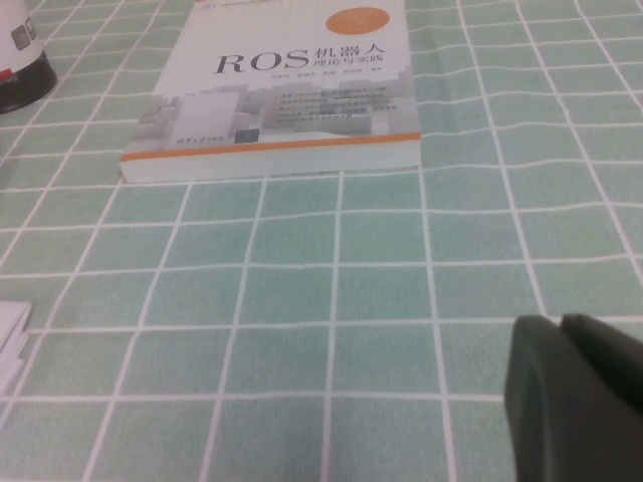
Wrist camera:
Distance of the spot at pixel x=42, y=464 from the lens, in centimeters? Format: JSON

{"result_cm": 24.9}

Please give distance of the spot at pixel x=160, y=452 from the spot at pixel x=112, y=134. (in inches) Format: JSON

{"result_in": 10.4}

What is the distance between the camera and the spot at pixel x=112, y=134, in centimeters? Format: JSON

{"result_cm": 43.8}

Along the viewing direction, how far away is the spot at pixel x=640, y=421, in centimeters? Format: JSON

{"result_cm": 7.6}

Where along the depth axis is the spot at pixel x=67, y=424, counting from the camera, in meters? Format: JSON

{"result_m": 0.262}

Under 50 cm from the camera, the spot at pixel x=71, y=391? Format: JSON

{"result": true}

